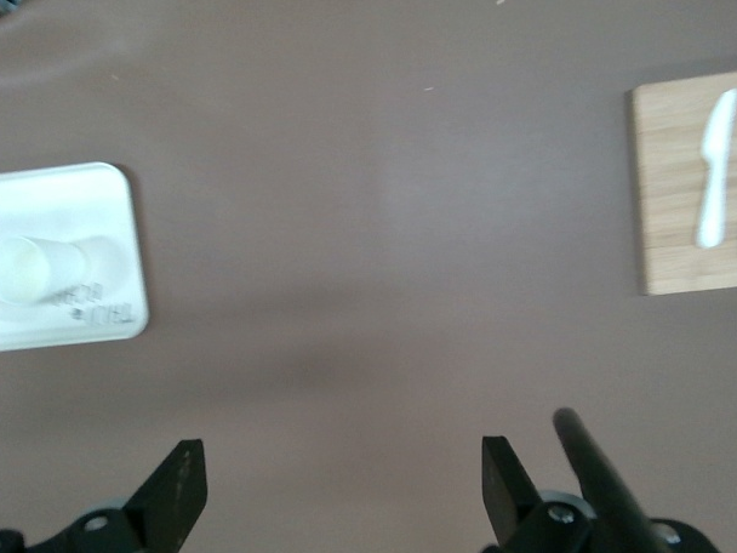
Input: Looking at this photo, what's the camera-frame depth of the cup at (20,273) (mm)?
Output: 534
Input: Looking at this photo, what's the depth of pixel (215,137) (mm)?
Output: 570
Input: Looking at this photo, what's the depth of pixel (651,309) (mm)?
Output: 549
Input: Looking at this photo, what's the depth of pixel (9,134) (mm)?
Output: 589
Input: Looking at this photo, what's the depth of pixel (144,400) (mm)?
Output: 609
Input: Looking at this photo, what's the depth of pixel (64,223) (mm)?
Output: 593
